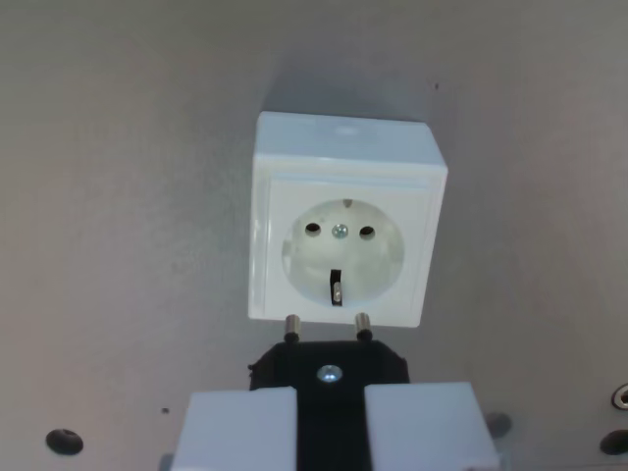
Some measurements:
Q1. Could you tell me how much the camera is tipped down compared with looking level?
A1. 64°.

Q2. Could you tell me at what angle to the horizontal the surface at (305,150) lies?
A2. 88°.

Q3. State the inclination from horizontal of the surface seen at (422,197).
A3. 9°.

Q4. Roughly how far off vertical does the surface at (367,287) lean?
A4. 22°.

